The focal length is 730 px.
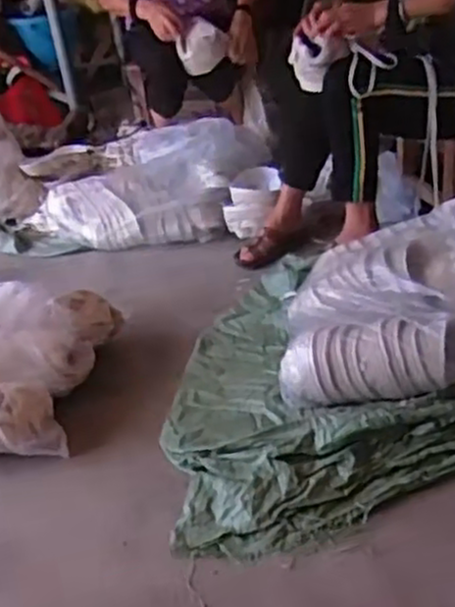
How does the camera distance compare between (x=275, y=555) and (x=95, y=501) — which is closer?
(x=275, y=555)

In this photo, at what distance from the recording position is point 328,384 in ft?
4.598

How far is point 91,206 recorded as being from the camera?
7.200 ft

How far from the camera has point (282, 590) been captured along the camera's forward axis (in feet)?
3.470

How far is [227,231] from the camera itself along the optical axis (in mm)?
2166

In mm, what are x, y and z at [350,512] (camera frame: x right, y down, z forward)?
(204, 347, 1165)

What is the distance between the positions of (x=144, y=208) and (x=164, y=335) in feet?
1.772

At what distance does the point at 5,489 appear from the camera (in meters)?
1.295

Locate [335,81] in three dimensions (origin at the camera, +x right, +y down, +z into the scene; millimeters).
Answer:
(252, -497, 1751)

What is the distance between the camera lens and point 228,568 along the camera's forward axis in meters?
1.113

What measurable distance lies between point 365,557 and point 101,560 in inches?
16.66

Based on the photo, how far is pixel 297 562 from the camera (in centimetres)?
110.9

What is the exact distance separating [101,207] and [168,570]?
130.3 centimetres

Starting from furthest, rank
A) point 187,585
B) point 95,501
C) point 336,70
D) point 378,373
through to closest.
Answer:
1. point 336,70
2. point 378,373
3. point 95,501
4. point 187,585

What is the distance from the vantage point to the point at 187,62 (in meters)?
2.380

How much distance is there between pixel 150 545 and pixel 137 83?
1.876 metres

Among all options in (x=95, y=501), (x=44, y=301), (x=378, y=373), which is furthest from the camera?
(x=44, y=301)

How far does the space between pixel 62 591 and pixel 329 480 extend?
1.544 ft

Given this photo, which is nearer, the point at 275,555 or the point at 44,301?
the point at 275,555

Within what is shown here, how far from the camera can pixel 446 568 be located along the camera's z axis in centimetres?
108.9

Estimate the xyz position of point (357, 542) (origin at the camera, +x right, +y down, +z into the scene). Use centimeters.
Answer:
(20.9, 38.7, 112.8)

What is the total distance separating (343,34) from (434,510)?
111.3 centimetres

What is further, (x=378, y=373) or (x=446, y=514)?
(x=378, y=373)
